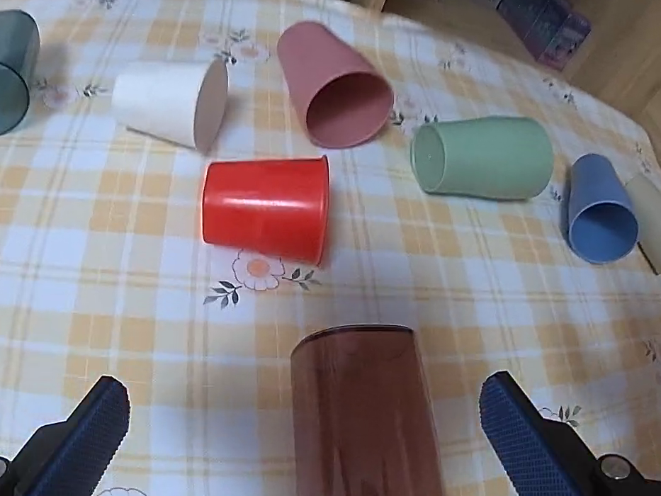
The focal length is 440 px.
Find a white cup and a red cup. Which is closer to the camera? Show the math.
White cup: at (171, 104), depth ≈ 24.8 cm
Red cup: at (266, 210), depth ≈ 22.3 cm
Depths: 22.3 < 24.8
Closer to the camera: red cup
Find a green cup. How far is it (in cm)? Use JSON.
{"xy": [482, 155], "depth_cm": 29.5}
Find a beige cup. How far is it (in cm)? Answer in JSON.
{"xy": [659, 224], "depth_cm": 35.2}
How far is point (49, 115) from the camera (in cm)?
28.0
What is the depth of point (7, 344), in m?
0.20
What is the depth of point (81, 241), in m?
0.24
